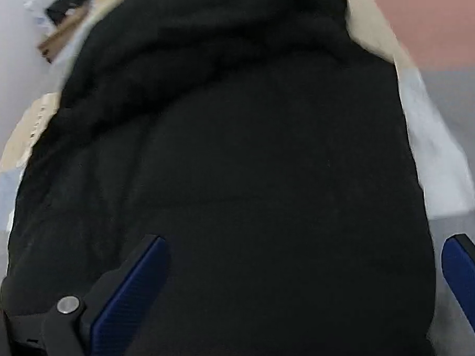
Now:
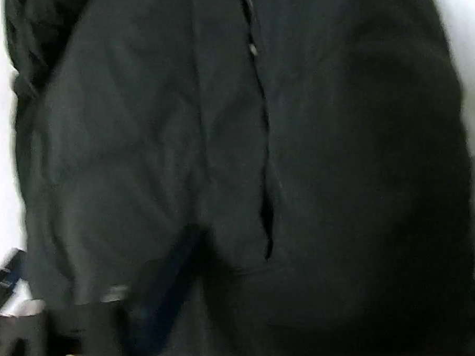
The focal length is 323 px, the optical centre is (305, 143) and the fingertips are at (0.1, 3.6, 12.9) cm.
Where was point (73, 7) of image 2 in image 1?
[171, 90]
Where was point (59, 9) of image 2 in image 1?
[160, 86]
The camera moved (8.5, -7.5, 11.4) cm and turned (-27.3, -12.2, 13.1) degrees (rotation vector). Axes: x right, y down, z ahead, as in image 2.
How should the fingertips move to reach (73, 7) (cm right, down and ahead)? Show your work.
Match in image 1: (171, 90)
Lens distortion: too large to triangulate
Depth by eye ≈ 20.4 cm
Right of the camera ≈ -19.8 cm
Down from the camera ≈ -11.7 cm
From the fingertips = (right, down, depth) - fingertips = (-19.8, -11.7, 20.4) - (0.1, 3.6, 12.9) = (-19.9, -15.3, 7.5) cm
If I closed now, would that point be between the fingertips? no
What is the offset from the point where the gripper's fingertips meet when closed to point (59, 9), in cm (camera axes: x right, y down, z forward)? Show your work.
Match in image 1: (160, 86)
Lens distortion: too large to triangulate
Depth by eye ≈ 19.8 cm
Right of the camera ≈ -21.0 cm
Down from the camera ≈ -11.5 cm
From the fingertips = (right, down, depth) - fingertips = (-21.0, -11.5, 19.8) - (0.1, 3.6, 12.9) = (-21.1, -15.1, 6.9) cm
If I closed now, would that point be between the fingertips? no
